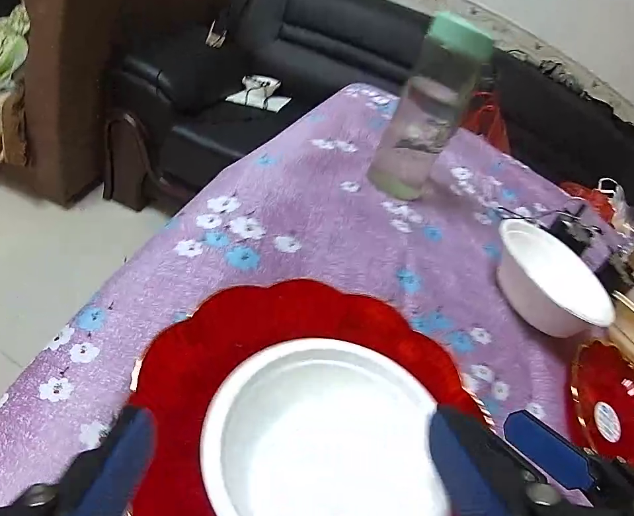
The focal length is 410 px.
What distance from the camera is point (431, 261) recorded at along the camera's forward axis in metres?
0.38

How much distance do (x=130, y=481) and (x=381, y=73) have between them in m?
1.51

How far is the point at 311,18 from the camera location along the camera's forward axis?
134.8 cm

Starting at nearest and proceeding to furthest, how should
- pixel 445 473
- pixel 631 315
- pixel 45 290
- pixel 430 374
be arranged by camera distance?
pixel 445 473 → pixel 430 374 → pixel 631 315 → pixel 45 290

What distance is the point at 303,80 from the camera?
139.3 cm

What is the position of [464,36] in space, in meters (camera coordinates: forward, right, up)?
(0.323, 0.139, 0.210)

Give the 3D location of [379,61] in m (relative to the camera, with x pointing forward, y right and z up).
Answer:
(1.365, 0.234, 0.723)

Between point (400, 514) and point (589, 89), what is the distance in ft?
6.06

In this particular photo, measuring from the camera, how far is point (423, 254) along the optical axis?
1.264 feet

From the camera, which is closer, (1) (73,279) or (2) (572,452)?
(2) (572,452)

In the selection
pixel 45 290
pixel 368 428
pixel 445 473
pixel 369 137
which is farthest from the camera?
pixel 45 290

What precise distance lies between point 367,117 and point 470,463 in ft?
1.80

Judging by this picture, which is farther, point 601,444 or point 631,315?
point 631,315

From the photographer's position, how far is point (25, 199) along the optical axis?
1.25 m

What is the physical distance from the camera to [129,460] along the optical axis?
0.286 ft

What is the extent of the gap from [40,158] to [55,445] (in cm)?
133.4

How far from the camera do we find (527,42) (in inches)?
52.94

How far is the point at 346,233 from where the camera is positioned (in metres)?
0.37

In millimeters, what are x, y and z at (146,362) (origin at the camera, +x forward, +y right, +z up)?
(181, -83, -50)

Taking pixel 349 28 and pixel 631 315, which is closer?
pixel 631 315

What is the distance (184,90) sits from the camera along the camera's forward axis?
110.9 cm

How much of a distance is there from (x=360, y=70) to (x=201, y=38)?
0.59 metres

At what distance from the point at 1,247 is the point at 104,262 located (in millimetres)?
406
